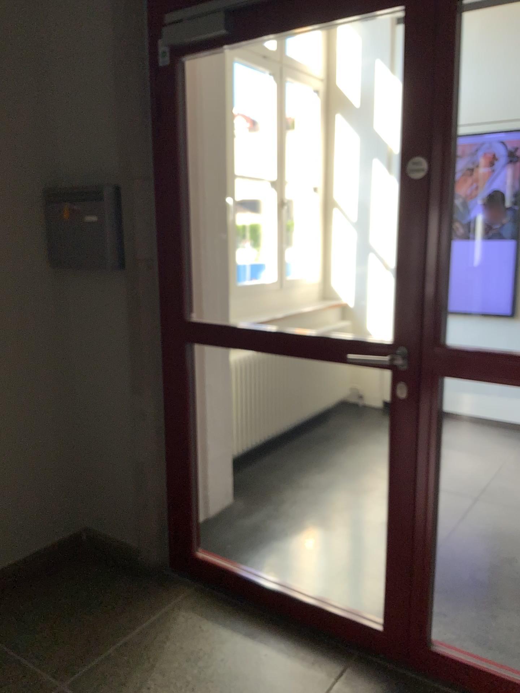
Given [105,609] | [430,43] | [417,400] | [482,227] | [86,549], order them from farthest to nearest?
[482,227] → [86,549] → [105,609] → [417,400] → [430,43]

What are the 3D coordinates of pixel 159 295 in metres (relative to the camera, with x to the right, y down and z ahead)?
(-0.40, -0.20, 2.32)

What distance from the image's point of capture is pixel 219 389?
2936 mm

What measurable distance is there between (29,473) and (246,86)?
280 centimetres

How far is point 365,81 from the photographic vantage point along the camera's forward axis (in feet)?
14.5

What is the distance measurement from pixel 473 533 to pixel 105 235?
218 centimetres

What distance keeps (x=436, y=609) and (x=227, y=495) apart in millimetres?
1246

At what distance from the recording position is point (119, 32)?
84.5 inches

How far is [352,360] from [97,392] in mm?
1253

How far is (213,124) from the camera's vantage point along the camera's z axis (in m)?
2.68

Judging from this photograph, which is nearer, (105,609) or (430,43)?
(430,43)

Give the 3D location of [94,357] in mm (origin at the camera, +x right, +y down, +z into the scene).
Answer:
(-730, 57, 2570)

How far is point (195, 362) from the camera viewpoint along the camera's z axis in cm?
268

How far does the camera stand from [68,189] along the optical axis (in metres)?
2.36

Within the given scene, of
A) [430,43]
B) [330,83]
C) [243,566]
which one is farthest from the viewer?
[330,83]

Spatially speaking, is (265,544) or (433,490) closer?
(433,490)

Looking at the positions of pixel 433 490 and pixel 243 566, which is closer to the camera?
pixel 433 490

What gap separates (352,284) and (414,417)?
3.09m

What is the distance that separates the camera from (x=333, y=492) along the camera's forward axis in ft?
10.8

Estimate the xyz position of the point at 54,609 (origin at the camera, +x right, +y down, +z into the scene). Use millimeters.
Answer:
(-802, 1027, 2271)

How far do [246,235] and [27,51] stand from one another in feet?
6.36

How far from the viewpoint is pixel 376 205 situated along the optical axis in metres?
4.55

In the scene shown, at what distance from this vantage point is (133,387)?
2.42 m
